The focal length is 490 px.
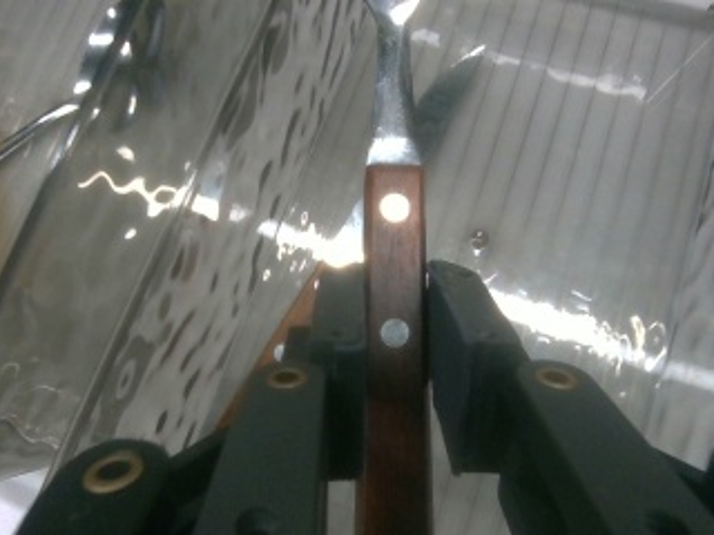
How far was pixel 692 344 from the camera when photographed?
0.16 meters

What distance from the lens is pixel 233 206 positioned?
144 millimetres

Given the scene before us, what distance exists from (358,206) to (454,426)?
0.13 m

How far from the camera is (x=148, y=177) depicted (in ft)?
0.51

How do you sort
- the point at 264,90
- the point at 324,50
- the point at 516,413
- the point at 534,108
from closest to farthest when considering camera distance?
the point at 516,413
the point at 264,90
the point at 324,50
the point at 534,108

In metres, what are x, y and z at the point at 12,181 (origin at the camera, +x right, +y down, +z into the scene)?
(-0.146, -0.037, 0.203)

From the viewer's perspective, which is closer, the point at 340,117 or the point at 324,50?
the point at 324,50

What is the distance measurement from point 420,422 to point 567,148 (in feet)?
0.49

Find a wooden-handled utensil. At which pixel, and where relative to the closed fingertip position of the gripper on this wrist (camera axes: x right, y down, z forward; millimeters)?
(393,277), offset (-1, -5, -27)

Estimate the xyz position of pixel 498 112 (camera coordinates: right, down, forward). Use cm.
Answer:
(5.8, -6.3, 19.8)

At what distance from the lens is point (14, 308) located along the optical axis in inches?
4.69

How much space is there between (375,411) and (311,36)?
0.409 feet

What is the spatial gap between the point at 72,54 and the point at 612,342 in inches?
10.04

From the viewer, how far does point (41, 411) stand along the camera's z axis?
0.457 ft

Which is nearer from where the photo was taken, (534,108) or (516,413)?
(516,413)

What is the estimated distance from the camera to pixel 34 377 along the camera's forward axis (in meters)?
0.13

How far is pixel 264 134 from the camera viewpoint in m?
0.15

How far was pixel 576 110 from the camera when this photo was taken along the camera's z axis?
0.20 metres
